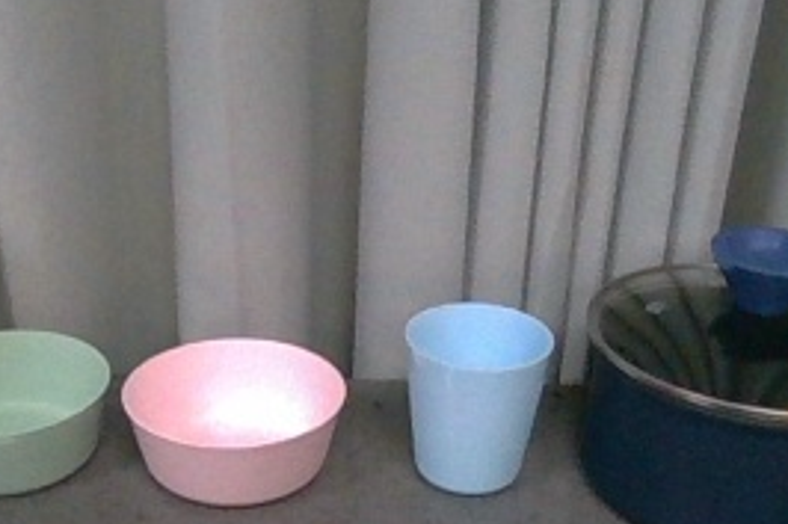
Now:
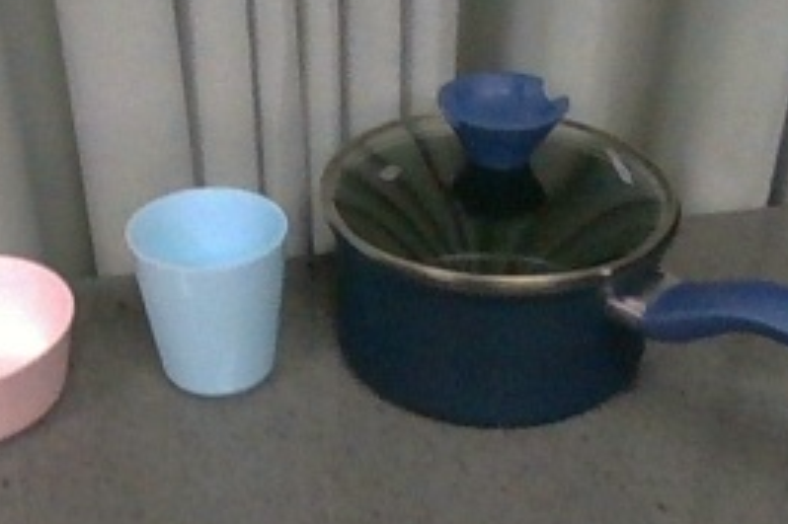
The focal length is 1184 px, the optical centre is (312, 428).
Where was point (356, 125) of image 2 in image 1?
[621, 268]
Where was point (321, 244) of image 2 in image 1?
[569, 376]
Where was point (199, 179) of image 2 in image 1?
[470, 297]
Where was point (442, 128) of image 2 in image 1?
[705, 276]
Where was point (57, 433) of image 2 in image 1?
[312, 506]
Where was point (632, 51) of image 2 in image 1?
out of view
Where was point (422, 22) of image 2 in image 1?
[694, 181]
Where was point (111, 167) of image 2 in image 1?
[388, 280]
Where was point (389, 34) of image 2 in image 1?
[662, 188]
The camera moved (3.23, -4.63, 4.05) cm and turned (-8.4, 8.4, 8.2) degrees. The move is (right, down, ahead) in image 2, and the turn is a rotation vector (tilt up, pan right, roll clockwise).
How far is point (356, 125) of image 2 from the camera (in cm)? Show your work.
Match in image 1: (621, 268)
Lens distortion: small
Without the rotation = (621, 268) rotated by (8.4, -8.4, -8.2) degrees = (410, 62)
Disparity in y = 62 - 125 = -63 px
Pixels from centre = 62 - 428 = -366 px
Depth = (focal length * move down - pixels from centre * move ahead) / disparity = (1184 * (-4.63) - (-366) * 4.05) / (-63) = (-5481.92 - (-1482.3)) / (-63) = -3999.62 / (-63) = 63.5 cm
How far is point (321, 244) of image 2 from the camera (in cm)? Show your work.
Match in image 1: (569, 376)
Lens distortion: small
Without the rotation = (569, 376) rotated by (8.4, -8.4, -8.2) degrees = (373, 179)
Disparity in y = 179 - 244 = -65 px
Pixels from centre = 179 - 428 = -249 px
Depth = (focal length * move down - pixels from centre * move ahead) / disparity = (1184 * (-4.63) - (-249) * 4.05) / (-65) = (-5481.92 - (-1008.45)) / (-65) = -4473.47 / (-65) = 68.8 cm
